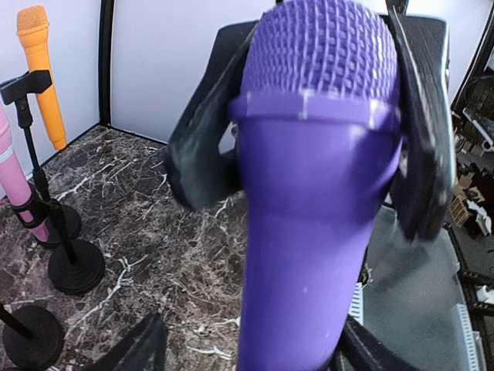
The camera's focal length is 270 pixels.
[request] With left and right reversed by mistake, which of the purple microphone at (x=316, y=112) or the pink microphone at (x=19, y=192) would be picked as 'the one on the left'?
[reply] The purple microphone
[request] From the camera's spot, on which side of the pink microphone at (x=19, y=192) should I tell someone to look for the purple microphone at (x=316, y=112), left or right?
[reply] Right
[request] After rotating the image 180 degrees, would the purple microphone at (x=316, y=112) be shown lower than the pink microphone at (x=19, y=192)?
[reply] Yes
